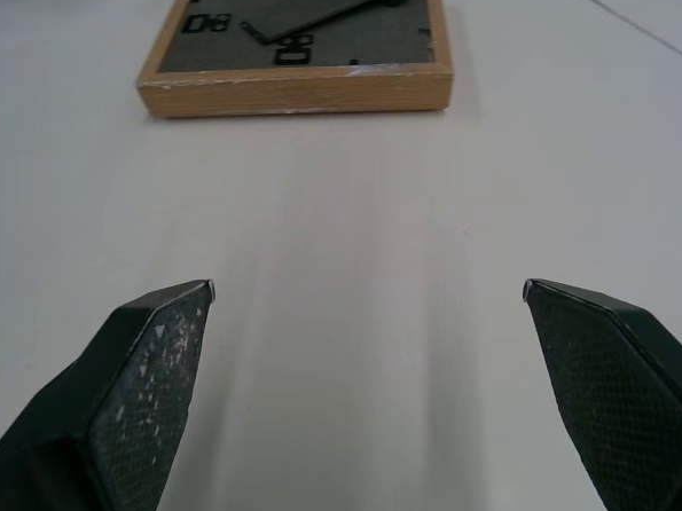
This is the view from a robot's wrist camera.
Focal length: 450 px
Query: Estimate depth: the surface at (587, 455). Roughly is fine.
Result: 8 cm
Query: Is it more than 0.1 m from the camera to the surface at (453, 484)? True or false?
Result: true
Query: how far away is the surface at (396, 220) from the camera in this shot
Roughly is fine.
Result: 18 cm
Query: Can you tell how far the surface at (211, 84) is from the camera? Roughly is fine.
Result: 20 cm
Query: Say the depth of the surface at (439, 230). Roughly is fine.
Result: 18 cm
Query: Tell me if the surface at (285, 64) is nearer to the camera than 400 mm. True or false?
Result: true
